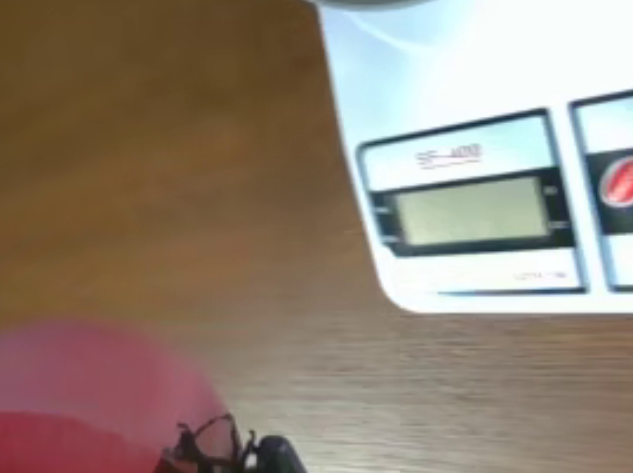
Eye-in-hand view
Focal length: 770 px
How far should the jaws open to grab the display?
It measures about 0.8 in.
